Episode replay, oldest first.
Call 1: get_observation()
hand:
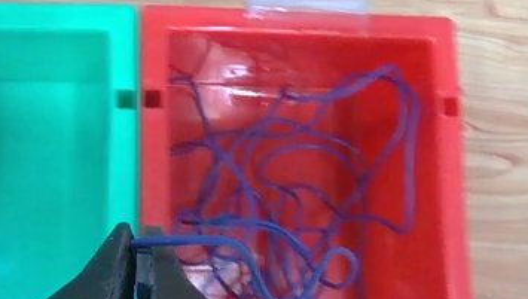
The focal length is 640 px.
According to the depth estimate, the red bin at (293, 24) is 24 centimetres from the camera.
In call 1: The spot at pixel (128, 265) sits 12 centimetres from the camera.
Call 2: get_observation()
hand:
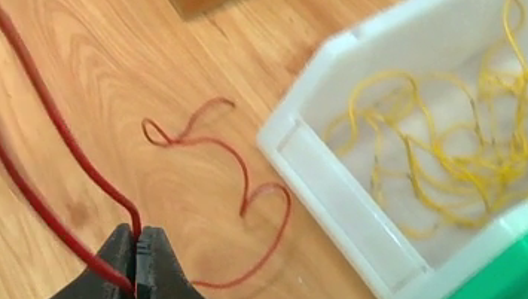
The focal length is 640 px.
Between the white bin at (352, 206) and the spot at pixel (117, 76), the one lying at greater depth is the spot at pixel (117, 76).
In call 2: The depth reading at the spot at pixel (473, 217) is 35 centimetres.
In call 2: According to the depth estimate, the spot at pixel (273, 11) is 43 centimetres from the camera.
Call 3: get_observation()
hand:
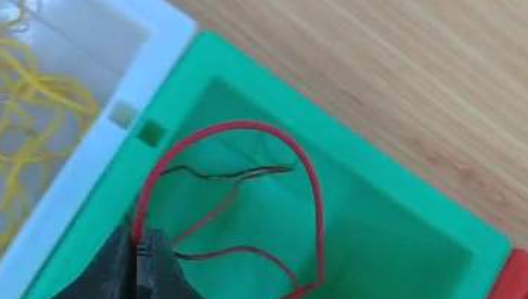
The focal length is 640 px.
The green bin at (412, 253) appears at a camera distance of 24 centimetres.
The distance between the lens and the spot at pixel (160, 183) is 26 centimetres.
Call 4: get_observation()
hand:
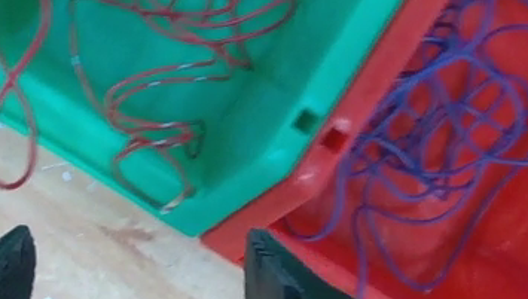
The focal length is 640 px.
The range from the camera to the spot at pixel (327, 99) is 19 centimetres.
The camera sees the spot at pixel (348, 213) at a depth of 27 centimetres.
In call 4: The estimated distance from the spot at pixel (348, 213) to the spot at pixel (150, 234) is 8 centimetres.
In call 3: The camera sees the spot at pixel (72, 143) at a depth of 24 centimetres.
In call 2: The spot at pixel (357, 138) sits 37 centimetres from the camera.
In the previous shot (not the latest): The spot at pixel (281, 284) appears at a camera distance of 27 centimetres.
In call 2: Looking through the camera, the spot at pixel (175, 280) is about 11 centimetres away.
